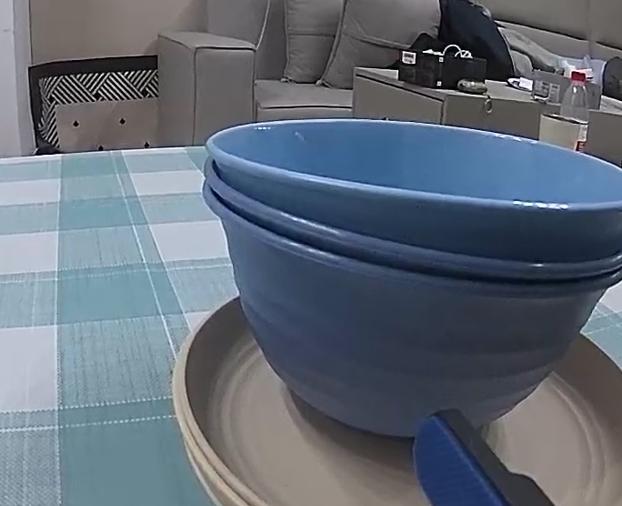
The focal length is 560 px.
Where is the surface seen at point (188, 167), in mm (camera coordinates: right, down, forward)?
(-132, -94, 595)

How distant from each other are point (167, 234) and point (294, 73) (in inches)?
69.08

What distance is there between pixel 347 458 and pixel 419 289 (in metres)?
0.087

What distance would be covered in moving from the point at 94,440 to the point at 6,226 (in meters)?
0.274

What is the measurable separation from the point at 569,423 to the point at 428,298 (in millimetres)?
139

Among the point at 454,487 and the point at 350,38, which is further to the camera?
the point at 350,38

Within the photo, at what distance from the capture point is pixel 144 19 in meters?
2.011

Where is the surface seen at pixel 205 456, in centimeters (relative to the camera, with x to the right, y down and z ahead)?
(-2.9, 6.0, 15.5)

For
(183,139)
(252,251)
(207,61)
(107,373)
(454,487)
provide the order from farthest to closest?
(183,139)
(207,61)
(107,373)
(252,251)
(454,487)

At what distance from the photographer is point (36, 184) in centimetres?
51.2

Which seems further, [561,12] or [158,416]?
[561,12]

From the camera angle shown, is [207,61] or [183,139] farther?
[183,139]

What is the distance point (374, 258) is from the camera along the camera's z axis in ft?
0.456

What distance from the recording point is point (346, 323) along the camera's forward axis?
0.155m

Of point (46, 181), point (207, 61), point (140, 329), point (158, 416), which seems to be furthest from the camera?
point (207, 61)

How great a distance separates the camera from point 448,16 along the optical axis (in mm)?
1935

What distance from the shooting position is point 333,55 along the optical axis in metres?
1.957

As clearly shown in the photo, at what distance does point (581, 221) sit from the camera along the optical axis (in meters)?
0.135

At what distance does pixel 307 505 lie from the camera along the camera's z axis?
0.173 m

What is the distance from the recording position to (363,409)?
0.576ft

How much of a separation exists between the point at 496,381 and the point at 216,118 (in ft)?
4.822

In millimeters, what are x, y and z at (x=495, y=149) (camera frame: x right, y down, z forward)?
(93, -50, 263)

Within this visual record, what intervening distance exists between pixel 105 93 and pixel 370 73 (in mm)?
1216
